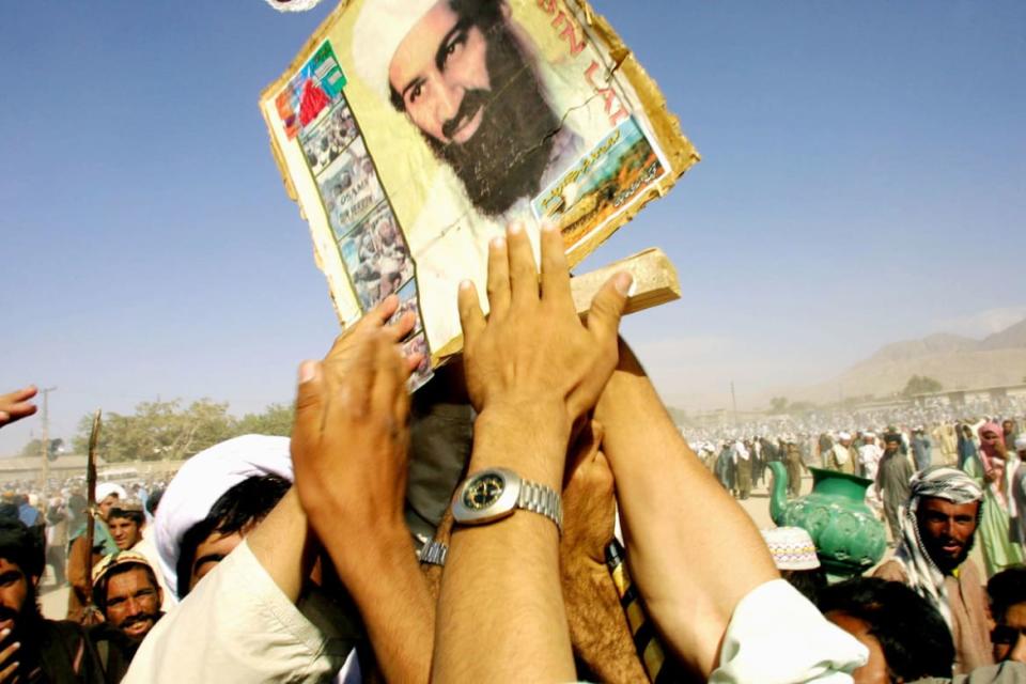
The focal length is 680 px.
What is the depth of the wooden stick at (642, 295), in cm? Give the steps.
Endpoints: (433, 354), (677, 273)
Physical size ≈ 41.0 cm
Apparent size = √((677 - 433)² + (354 - 273)²) = 257 px
Distance from the camera = focal length × physical size / apparent size = 680 × 41.0 / 257 = 108.5 cm
